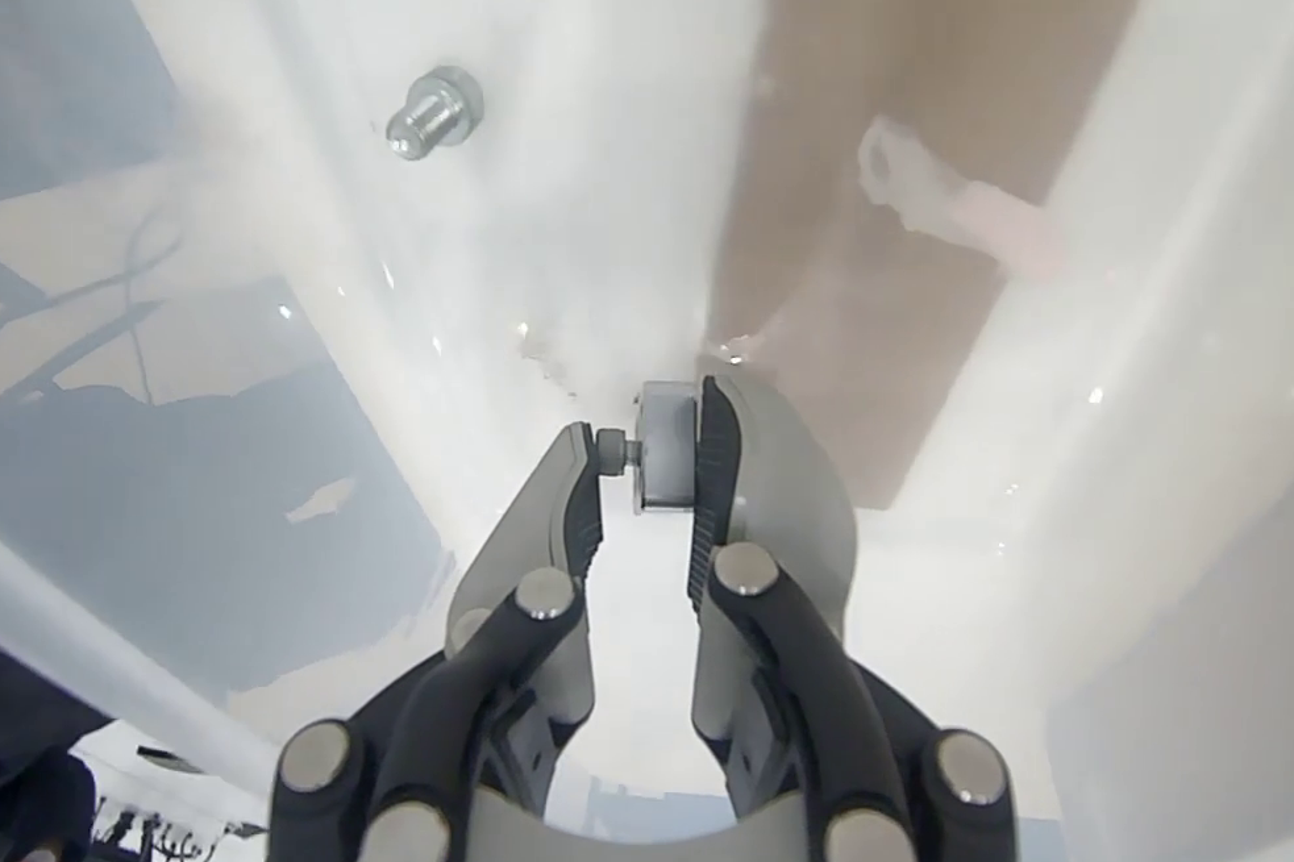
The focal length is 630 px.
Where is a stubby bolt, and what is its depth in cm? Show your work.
Location: (442, 105)
Edge pixels: (408, 93), (462, 139)
Size in the image = √((462 - 408)² + (139 - 93)²) = 71 px
True size ≈ 1.2 cm
Depth = focal length · true size / size in the image = 630 · 1.2 / 71 = 10.6 cm
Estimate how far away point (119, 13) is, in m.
0.11
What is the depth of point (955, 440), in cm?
16.9
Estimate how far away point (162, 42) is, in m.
0.11
